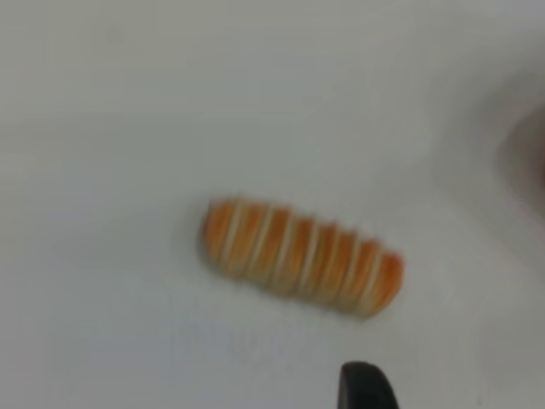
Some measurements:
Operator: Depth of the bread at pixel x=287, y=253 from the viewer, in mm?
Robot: 398 mm
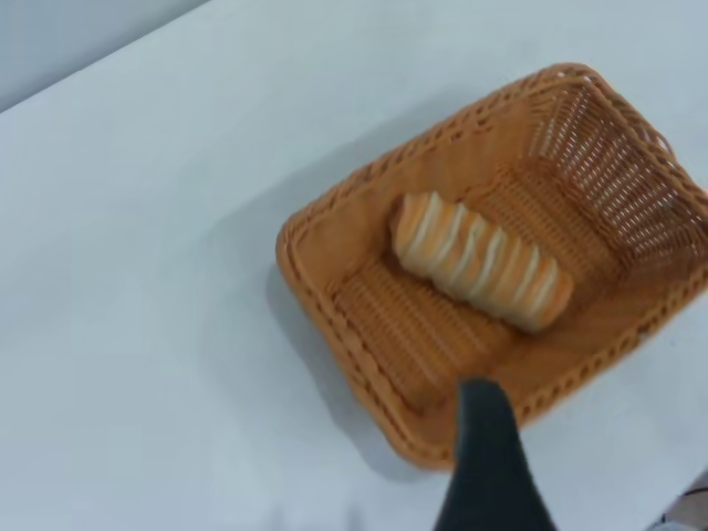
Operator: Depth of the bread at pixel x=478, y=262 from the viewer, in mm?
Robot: 468 mm
